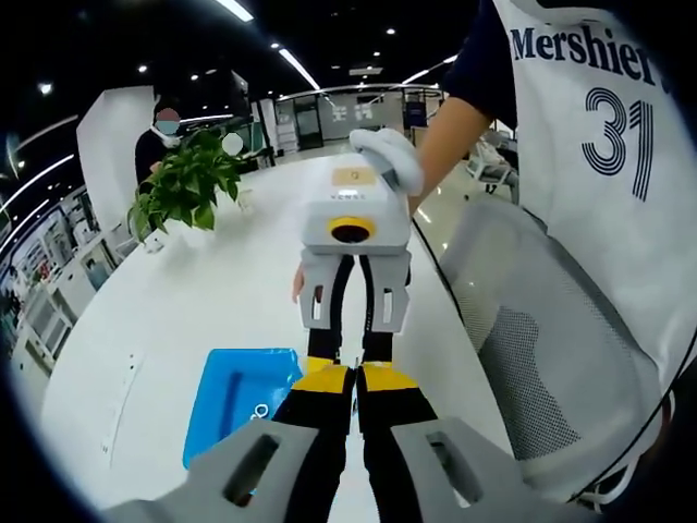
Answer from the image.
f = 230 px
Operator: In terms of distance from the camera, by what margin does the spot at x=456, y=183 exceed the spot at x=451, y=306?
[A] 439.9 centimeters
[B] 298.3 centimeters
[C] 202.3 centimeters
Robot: B
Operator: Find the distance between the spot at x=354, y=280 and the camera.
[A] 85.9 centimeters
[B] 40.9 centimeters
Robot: B
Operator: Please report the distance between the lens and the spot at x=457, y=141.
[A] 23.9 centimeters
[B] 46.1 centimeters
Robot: A
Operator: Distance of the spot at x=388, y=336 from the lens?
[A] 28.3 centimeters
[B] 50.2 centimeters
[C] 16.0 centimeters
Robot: C
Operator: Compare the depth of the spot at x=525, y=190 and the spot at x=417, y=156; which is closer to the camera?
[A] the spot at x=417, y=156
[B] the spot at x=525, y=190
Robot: A
